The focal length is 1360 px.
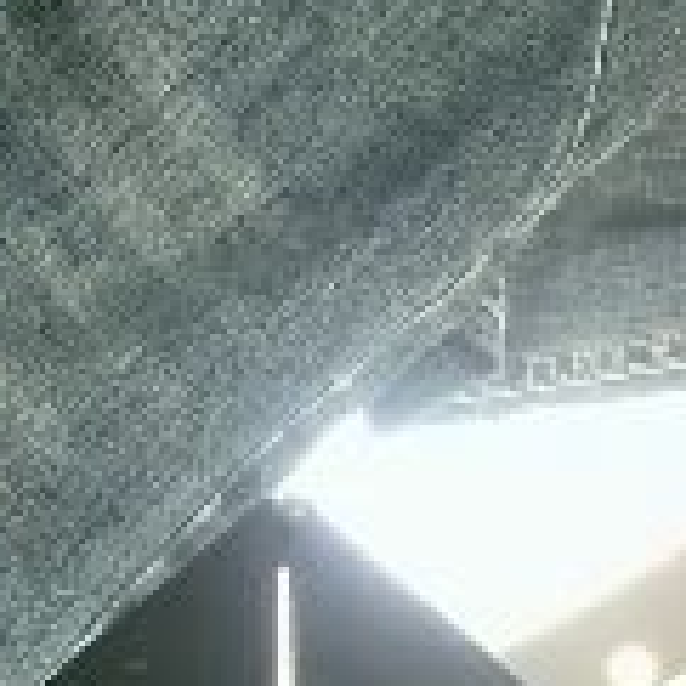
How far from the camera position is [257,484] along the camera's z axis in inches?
11.14

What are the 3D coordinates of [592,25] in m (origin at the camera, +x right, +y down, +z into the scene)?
(0.057, -0.073, 0.315)

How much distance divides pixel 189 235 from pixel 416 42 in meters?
0.068

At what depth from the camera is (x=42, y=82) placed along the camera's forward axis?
0.902 ft

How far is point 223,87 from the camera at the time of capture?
28.6 cm

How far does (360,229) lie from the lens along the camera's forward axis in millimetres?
290

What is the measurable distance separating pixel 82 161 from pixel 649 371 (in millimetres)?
155

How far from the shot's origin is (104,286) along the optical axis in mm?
278

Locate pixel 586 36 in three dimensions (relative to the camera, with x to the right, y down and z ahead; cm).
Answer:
(5.5, -7.0, 31.4)

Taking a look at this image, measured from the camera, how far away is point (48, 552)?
269 mm

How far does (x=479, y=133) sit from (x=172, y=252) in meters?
0.074

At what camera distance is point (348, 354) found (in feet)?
0.929

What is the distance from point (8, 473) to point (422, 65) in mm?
126

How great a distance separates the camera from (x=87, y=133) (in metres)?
0.278

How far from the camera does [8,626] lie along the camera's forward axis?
268 millimetres

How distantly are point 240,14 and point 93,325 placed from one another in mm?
73

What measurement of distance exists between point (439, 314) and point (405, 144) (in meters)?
0.038

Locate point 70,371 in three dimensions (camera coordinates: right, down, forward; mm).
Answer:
(-55, 6, 273)
